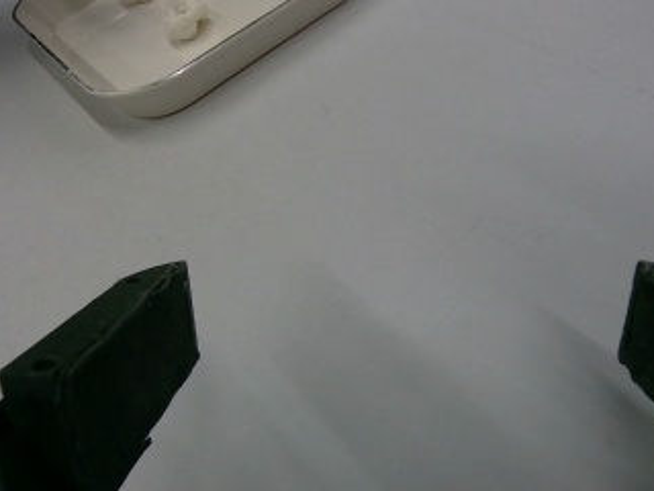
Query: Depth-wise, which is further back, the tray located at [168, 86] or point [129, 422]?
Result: It's the tray located at [168, 86].
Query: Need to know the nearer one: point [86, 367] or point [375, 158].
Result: Point [86, 367].
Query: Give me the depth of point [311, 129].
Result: 169 millimetres, roughly.
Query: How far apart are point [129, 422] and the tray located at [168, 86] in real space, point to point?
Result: About 146 millimetres.
